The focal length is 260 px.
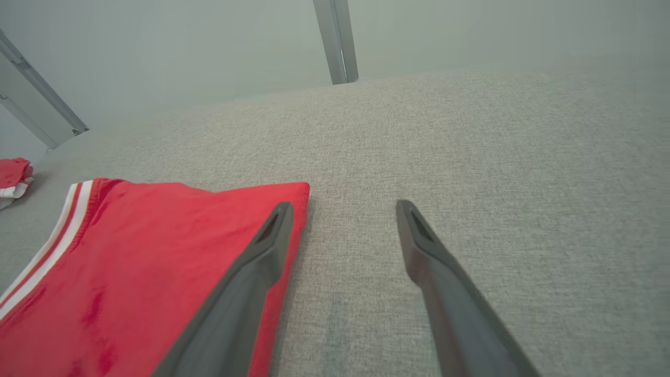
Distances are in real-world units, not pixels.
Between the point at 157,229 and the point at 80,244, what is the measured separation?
0.233 ft

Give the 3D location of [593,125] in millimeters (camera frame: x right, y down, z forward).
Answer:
(194, -46, 187)

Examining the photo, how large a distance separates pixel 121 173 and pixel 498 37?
0.691 m

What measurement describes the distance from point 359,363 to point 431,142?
6.44 inches

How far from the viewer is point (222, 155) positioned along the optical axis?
0.265m

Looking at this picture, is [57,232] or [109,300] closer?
[109,300]

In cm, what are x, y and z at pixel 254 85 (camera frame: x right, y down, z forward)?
(-21.0, -26.6, 67.8)

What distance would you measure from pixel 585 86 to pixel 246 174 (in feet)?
1.039

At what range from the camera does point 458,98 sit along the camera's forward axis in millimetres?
251

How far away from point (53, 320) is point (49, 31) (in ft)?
3.020

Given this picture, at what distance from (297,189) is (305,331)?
8.7 cm

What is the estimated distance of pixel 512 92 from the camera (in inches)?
9.40

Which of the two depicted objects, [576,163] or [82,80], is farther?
[82,80]

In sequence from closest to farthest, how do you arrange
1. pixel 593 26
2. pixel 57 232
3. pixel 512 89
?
1. pixel 57 232
2. pixel 512 89
3. pixel 593 26

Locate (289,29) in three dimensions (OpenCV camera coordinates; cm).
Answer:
(-10.2, -35.1, 57.2)

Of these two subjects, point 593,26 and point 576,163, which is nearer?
point 576,163

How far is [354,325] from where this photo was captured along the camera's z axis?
0.130 meters

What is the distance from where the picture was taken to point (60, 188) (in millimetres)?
304

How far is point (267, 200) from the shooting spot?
176 mm

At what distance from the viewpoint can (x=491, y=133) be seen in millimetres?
203

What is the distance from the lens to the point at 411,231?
91 millimetres

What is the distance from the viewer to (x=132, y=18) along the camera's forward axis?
0.597m

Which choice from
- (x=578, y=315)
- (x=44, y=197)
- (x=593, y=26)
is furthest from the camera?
(x=593, y=26)
